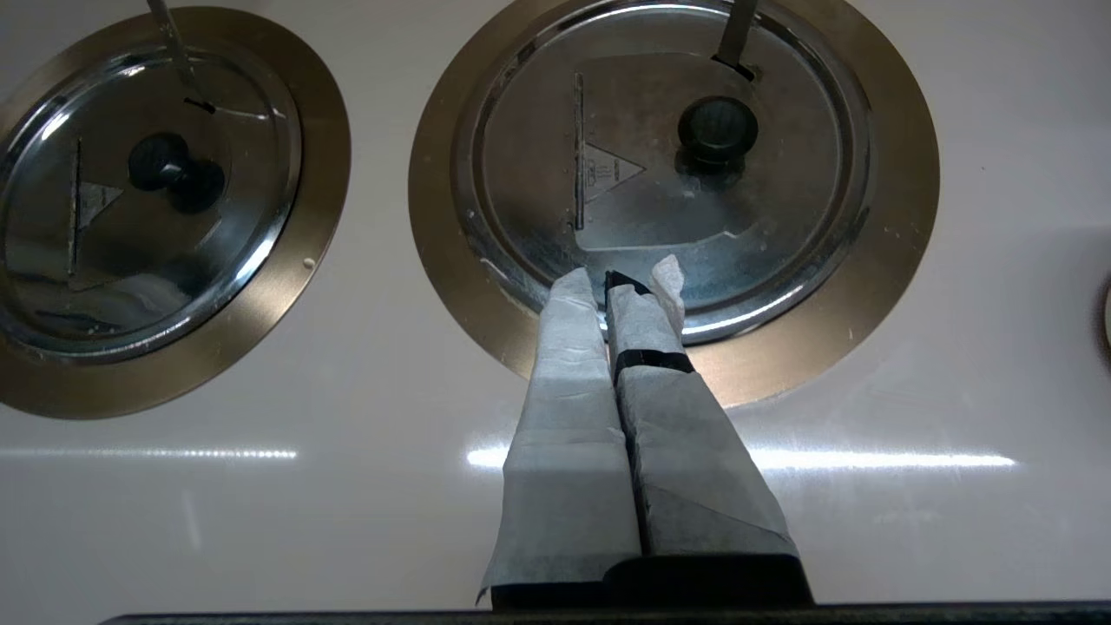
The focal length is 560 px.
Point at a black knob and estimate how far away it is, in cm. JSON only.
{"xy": [163, 167], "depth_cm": 33.2}
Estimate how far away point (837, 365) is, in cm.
27.0
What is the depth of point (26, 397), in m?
0.318
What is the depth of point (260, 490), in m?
0.288
